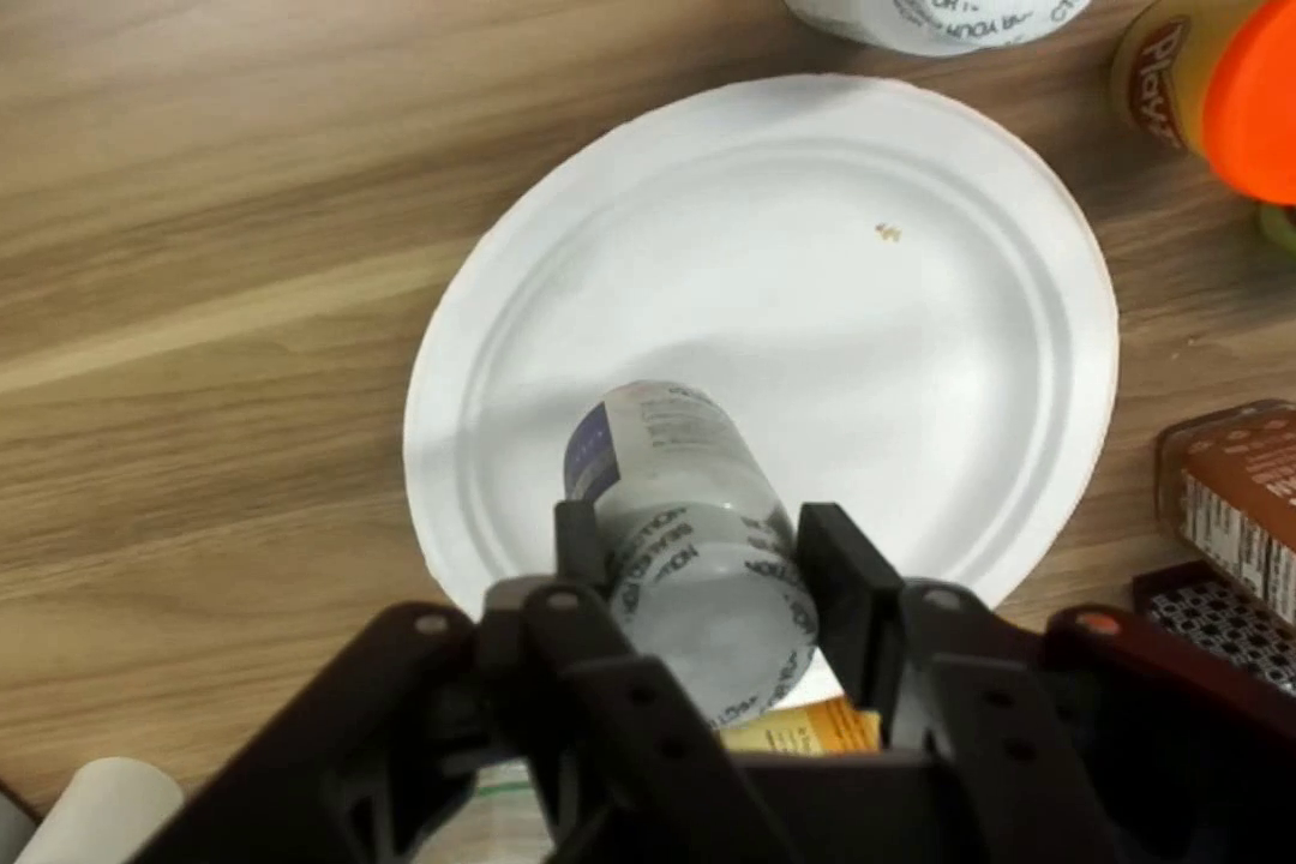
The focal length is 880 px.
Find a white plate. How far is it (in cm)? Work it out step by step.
Position in the image: (807, 247)
Edge pixels: (420, 349), (1117, 336)
Size in pixels = √((1117 − 420)² + (349 − 336)²) = 697 px
True size ≈ 20.4 cm
Depth = focal length × true size / size in pixels = 880 × 20.4 / 697 = 25.8 cm
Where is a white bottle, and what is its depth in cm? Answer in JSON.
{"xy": [711, 598], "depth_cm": 14.8}
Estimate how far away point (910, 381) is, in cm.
28.4
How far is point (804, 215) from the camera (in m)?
0.25
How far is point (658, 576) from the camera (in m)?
0.15
